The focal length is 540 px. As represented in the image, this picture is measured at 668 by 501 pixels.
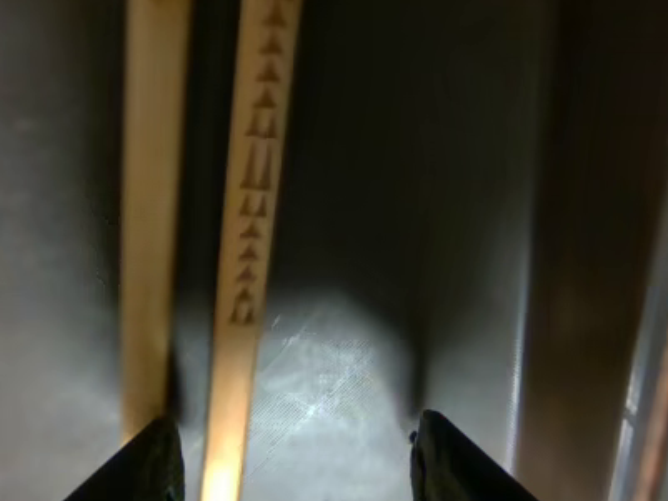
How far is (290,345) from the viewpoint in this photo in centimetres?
9.5

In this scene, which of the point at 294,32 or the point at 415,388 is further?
the point at 415,388

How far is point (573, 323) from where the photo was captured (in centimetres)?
9.8

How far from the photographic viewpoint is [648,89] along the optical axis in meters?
0.084

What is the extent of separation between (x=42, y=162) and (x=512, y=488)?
81mm

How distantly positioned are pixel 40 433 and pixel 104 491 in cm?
4.3

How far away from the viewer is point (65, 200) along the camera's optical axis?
3.24 inches

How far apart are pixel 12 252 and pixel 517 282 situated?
84 mm

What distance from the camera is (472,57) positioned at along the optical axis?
0.263 ft

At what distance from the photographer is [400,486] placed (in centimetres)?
10.9

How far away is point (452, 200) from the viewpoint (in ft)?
0.288

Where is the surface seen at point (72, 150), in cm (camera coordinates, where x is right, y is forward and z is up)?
(-4.0, 8.0, 1.5)

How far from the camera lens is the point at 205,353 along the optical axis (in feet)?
0.307

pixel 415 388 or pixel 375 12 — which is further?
pixel 415 388

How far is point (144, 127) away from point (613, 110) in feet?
0.228

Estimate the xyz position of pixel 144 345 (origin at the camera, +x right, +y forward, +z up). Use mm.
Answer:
(-33, 90, -16)

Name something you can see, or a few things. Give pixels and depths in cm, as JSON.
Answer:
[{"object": "thin pale chopsticks", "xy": [252, 217], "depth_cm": 8.3}]
